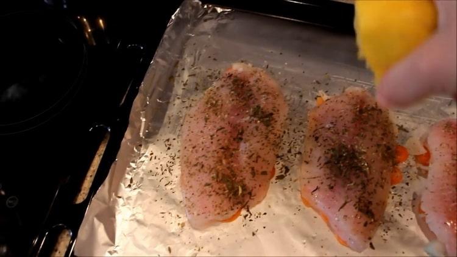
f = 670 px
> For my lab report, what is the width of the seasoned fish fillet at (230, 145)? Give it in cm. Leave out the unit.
9.6
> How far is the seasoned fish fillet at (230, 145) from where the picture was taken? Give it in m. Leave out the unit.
0.655
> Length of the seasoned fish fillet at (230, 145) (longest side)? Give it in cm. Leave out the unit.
16.5
